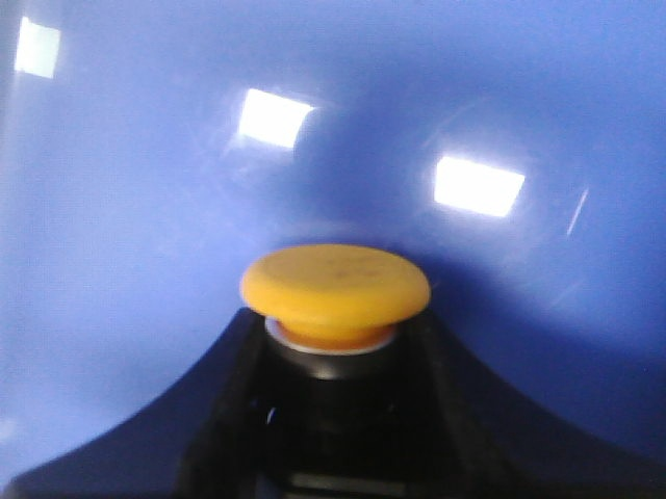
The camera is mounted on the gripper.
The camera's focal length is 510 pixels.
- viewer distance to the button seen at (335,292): 98 mm.
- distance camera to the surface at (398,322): 108 mm.
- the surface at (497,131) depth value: 120 mm.
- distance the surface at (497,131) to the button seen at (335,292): 56 mm.
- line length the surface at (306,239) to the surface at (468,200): 41 mm.
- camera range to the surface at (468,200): 123 mm.
